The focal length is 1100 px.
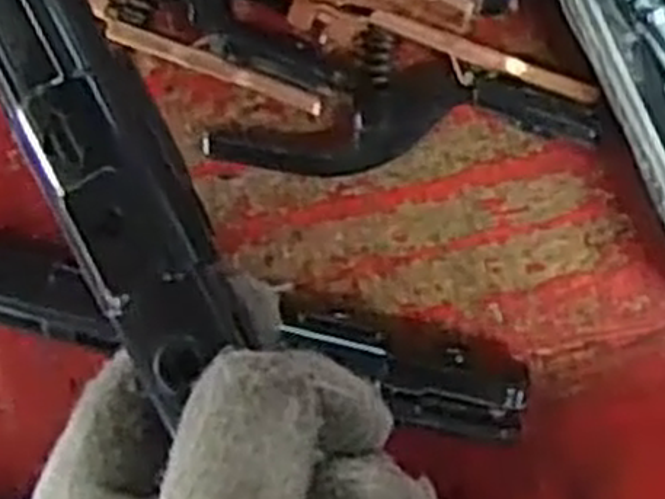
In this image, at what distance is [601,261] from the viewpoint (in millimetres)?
338

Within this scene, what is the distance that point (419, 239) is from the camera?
34.4cm

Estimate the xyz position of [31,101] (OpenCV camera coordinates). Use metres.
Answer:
(-0.069, -0.034, 0.247)

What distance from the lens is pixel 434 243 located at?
344 mm

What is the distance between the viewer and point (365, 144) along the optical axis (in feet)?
1.092

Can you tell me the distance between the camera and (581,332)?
34.0 centimetres

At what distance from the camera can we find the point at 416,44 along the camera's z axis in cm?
33.1

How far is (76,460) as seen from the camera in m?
0.256

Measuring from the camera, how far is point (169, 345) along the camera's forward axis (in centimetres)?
24.4

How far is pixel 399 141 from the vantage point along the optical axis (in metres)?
0.331
